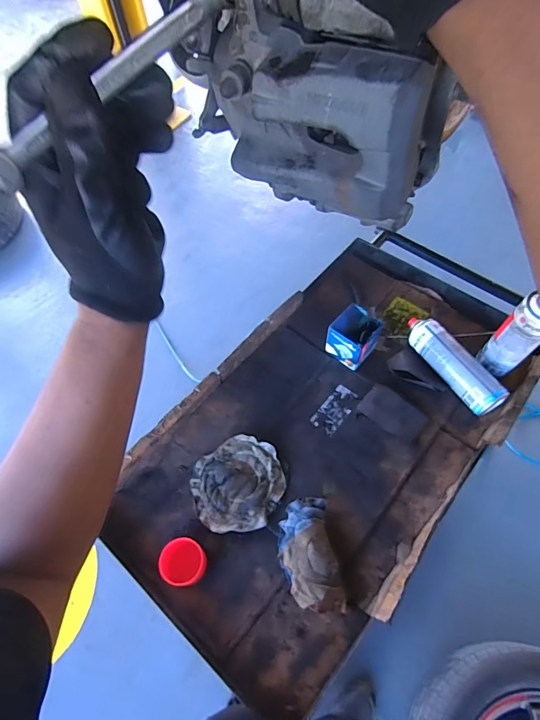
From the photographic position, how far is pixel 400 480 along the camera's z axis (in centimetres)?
68.8

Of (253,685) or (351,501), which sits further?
(351,501)

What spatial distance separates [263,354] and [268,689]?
54.1cm

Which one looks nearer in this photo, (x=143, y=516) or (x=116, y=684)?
(x=143, y=516)

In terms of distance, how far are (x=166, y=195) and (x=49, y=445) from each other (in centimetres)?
244.0

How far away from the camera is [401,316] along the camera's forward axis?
0.859 meters

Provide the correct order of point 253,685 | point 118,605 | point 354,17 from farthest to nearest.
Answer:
point 118,605
point 253,685
point 354,17

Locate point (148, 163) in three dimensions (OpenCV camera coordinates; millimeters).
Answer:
(-685, -1100, 2318)

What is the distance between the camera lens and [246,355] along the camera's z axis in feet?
2.633

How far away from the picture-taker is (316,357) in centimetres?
82.1

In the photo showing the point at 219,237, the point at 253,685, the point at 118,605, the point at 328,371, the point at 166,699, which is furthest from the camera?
the point at 219,237

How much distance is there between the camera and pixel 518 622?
1061 mm

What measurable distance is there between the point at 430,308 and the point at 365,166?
69.4 centimetres

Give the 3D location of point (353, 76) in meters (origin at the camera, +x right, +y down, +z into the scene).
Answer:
(0.039, -0.131, 0.194)

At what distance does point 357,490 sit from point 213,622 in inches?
12.02

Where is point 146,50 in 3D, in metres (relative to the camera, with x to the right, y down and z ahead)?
(-0.063, -0.157, 0.212)

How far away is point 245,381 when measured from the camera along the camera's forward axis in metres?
0.786

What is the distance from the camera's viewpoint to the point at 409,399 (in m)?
0.753

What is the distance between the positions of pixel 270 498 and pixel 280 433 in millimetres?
122

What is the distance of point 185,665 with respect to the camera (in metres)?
1.162

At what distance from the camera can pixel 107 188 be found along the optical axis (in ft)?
0.706

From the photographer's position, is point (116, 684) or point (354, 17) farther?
point (116, 684)

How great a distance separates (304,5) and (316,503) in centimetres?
61.6
